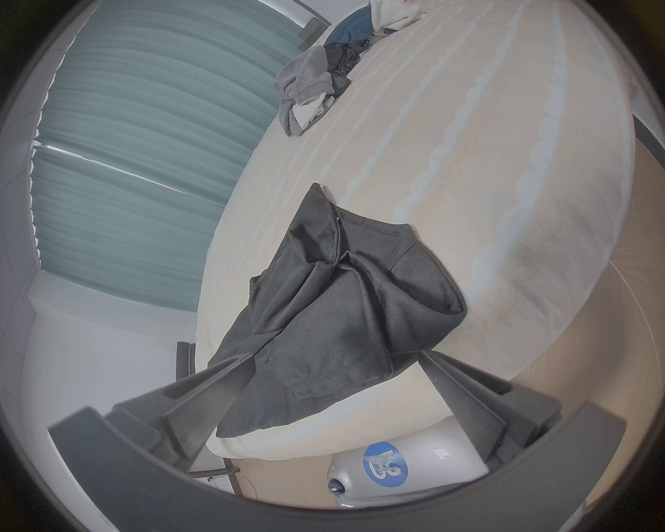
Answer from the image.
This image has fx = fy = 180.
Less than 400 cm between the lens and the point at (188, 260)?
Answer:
Yes
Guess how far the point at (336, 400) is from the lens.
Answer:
I'd estimate 12.8 cm.
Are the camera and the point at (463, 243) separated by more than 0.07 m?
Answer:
Yes
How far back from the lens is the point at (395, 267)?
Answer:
About 12.2 cm.
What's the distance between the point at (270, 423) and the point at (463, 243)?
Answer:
I'd say 29.0 cm.
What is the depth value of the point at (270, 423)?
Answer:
18.3 cm, roughly.
